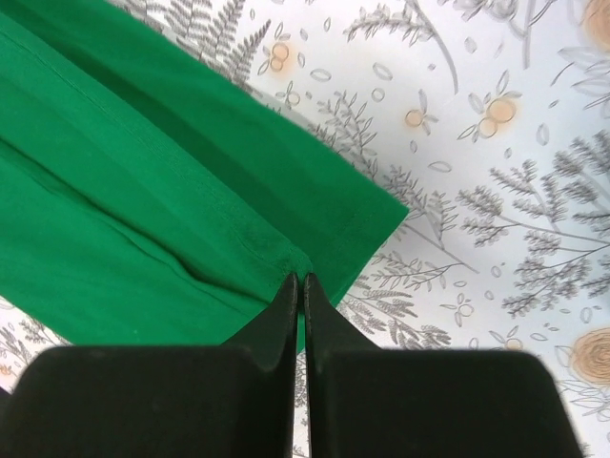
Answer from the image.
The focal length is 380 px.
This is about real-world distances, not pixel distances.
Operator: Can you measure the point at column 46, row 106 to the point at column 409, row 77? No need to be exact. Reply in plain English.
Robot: The direct distance between the point at column 46, row 106 and the point at column 409, row 77 works out to 21 cm.
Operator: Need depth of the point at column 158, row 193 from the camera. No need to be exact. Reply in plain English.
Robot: The point at column 158, row 193 sits 21 cm from the camera.
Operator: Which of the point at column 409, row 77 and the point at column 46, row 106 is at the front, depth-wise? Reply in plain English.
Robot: Comparing how far the point at column 409, row 77 and the point at column 46, row 106 are from the camera, the nearer is the point at column 409, row 77.
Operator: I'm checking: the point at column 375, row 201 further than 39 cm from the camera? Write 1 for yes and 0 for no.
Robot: 0
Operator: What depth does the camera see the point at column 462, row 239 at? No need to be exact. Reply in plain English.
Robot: By my estimate, the point at column 462, row 239 is 21 cm from the camera.
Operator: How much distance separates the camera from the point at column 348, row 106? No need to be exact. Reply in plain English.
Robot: Seen from the camera, the point at column 348, row 106 lies at a depth of 20 cm.
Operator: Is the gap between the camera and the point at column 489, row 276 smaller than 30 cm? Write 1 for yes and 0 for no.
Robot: 1
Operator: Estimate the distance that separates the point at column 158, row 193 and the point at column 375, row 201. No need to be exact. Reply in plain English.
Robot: The distance of the point at column 158, row 193 from the point at column 375, row 201 is about 12 cm.
